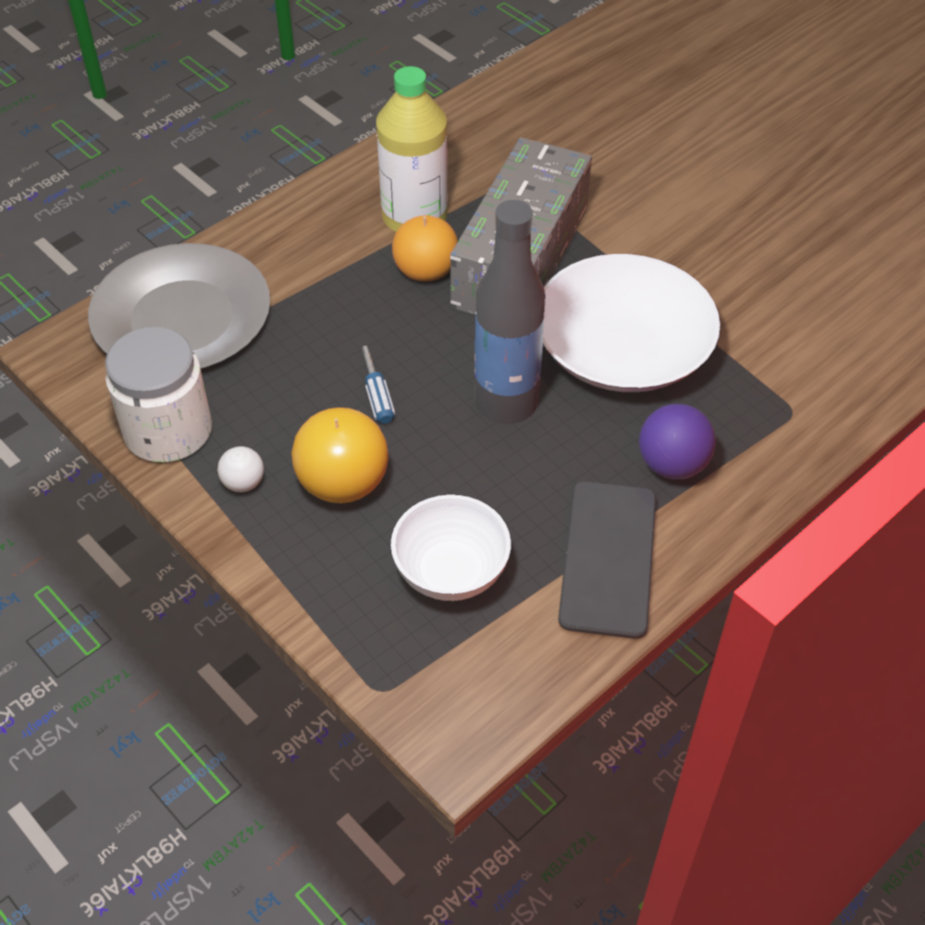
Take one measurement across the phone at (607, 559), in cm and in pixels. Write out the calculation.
Physical size ≈ 7.3 cm
Edge pixels: (565, 555), (651, 564)
Size in the image = √((651 - 565)² + (564 - 555)²) = 86 px
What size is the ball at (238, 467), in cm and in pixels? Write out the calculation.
Physical size ≈ 3.9 cm
Edge pixels: (224, 453), (256, 485)
Size in the image = √((256 - 224)² + (485 - 453)²) = 45 px
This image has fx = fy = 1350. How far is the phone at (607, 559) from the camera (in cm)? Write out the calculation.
Distance from the camera = focal length · physical size / size in the image = 1350 · 7.3 / 86 = 114.6 cm
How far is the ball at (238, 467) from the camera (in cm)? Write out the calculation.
Distance from the camera = focal length · physical size / size in the image = 1350 · 3.9 / 45 = 117.0 cm
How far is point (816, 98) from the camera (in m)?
1.55
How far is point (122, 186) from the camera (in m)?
2.48
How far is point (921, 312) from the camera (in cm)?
134.4
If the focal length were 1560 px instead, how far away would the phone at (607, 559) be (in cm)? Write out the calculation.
Distance from the camera = focal length · physical size / size in the image = 1560 · 7.3 / 86 = 132.4 cm
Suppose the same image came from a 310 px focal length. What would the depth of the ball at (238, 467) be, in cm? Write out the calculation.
Distance from the camera = focal length · physical size / size in the image = 310 · 3.9 / 45 = 26.9 cm
